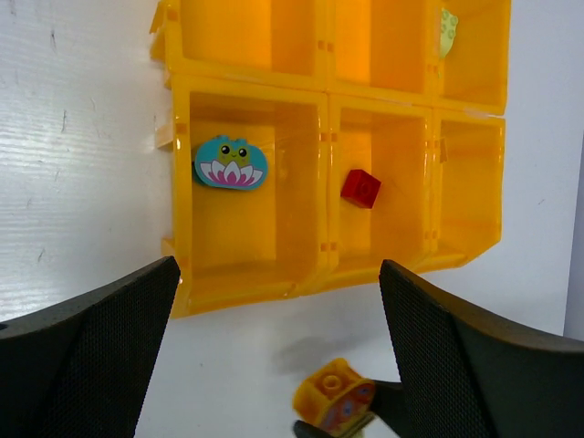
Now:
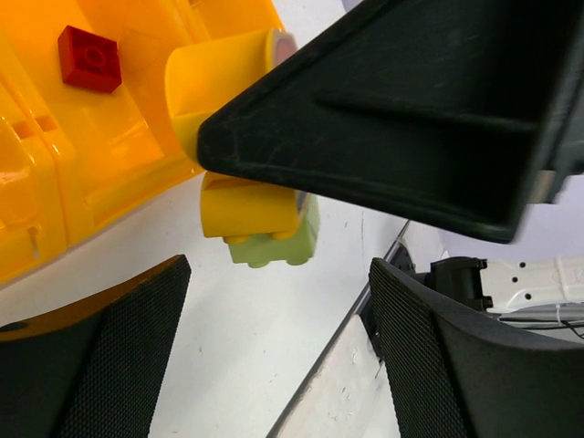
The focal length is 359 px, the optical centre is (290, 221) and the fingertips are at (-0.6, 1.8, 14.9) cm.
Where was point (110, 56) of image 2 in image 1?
[373, 190]
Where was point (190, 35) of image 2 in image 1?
[428, 192]
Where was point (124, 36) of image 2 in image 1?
[388, 182]
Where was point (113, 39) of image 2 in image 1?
[380, 180]
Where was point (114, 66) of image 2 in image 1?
[372, 197]
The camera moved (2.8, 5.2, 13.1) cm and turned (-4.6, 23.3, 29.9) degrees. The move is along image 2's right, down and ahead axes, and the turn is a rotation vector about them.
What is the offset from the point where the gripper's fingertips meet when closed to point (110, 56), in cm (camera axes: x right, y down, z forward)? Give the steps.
In image 1: (373, 190)
Lens distortion: small
With the camera's turn undone = (373, 190) rotated by (4.6, -23.3, -29.9) degrees = (197, 162)
Shift in y = 162 - 56 = 106 px
Pixels from centre = 162 - 221 = -59 px
Depth = (focal length * move down - pixels from centre * move ahead) / shift = (359 * 5.2 - (-59) * 13.1) / 106 = (1866.8 - (-772.9)) / 106 = 2639.7 / 106 = 24.9 cm
Right of the camera ~ -12.7 cm
Down from the camera ~ -11.6 cm
From the fingertips = (right, down, depth) - fingertips = (-12.7, -11.6, 24.9) - (-0.6, 1.8, 14.9) = (-12.1, -13.4, 10.0) cm
If I closed now, would that point be between the fingertips? no
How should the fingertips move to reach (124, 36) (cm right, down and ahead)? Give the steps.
In image 1: (388, 182)
Lens distortion: small
With the camera's turn undone = (388, 182) rotated by (4.6, -23.3, -29.9) degrees = (206, 148)
Shift in y = 148 - 36 = 112 px
Pixels from centre = 148 - 221 = -73 px
Depth = (focal length * move down - pixels from centre * move ahead) / shift = (359 * 5.2 - (-73) * 13.1) / 112 = (1866.8 - (-956.3)) / 112 = 2823.1 / 112 = 25.2 cm
Right of the camera ~ -11.9 cm
Down from the camera ~ -13.2 cm
From the fingertips = (right, down, depth) - fingertips = (-11.9, -13.2, 25.2) - (-0.6, 1.8, 14.9) = (-11.3, -15.0, 10.3) cm
If I closed now, would that point be between the fingertips? no
